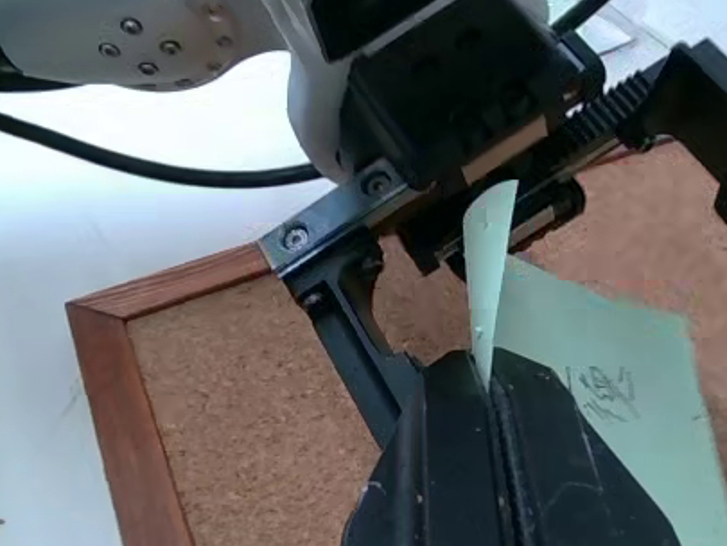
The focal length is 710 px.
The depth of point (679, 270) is 0.26 metres.
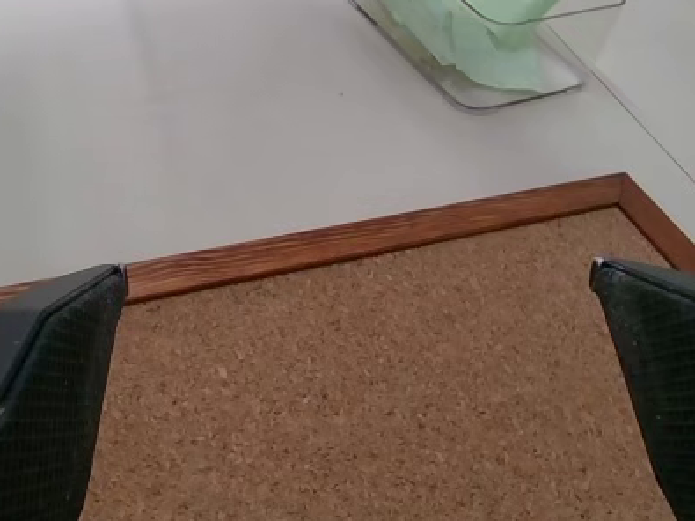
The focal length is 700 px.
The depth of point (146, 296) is 0.25 metres.
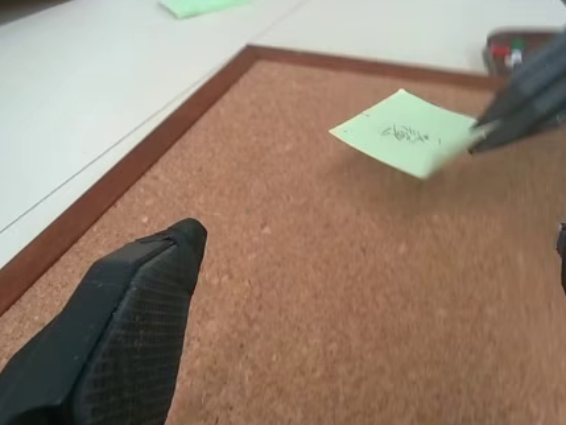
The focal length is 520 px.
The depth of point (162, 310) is 0.08 metres.
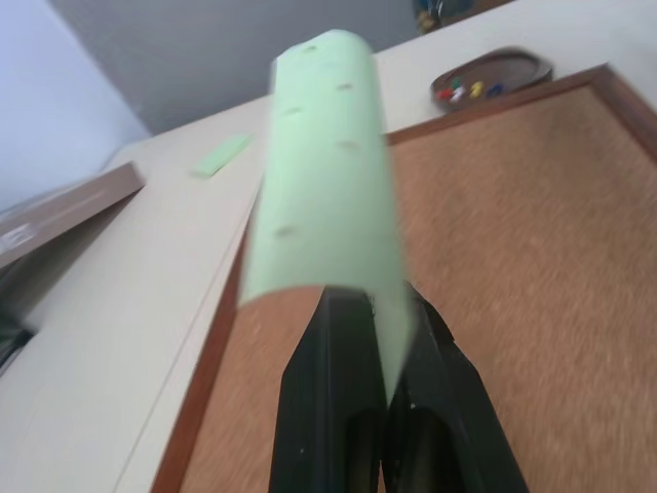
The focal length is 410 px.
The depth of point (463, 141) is 0.31 metres.
